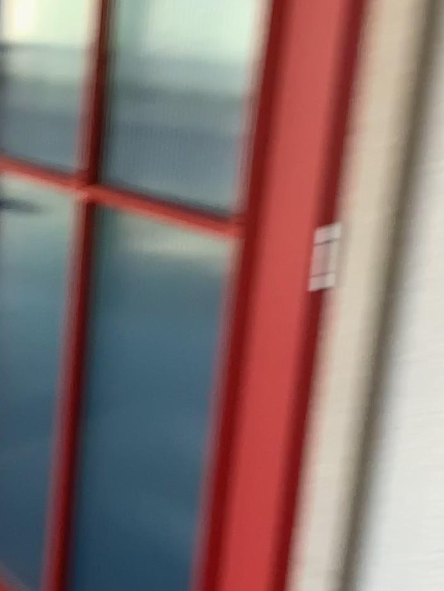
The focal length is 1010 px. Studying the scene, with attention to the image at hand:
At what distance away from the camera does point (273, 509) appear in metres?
1.54

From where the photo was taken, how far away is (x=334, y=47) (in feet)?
4.48

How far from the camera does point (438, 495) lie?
126 cm

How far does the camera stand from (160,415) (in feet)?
5.70

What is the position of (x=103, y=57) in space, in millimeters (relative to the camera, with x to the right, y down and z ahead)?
(-201, -406, 1690)

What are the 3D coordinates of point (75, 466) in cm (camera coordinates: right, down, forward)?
(-28, 33, 191)

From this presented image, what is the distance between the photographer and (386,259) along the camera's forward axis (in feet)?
4.06

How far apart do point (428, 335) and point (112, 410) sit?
76 centimetres

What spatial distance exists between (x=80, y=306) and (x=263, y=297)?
0.45 m

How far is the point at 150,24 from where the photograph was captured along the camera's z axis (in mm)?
1671

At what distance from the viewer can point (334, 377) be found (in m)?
1.30

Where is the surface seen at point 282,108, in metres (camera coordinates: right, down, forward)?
(0.09, -0.27, 1.43)

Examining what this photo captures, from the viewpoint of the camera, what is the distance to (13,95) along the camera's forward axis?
7.31 feet

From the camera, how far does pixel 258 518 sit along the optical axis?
1557 mm
